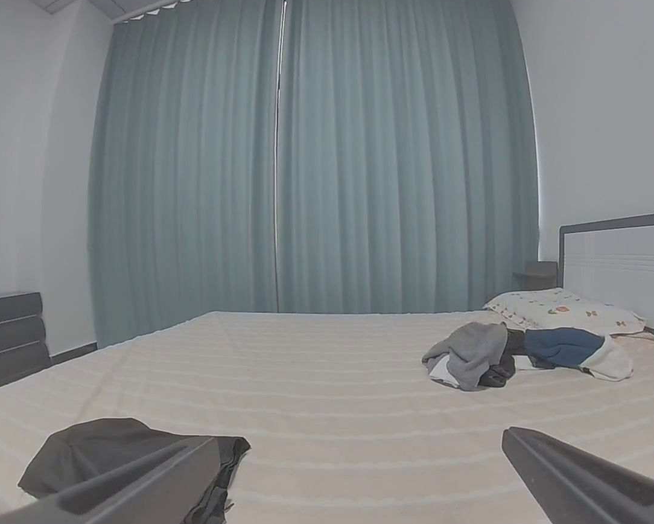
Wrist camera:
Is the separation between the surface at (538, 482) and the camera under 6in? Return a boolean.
True
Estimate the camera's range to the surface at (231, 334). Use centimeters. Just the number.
122.5
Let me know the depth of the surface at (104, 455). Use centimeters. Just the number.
37.1
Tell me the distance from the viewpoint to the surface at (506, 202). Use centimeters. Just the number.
177.3
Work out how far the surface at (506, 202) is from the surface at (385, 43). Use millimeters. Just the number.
1330
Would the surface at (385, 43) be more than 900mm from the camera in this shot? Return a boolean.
True
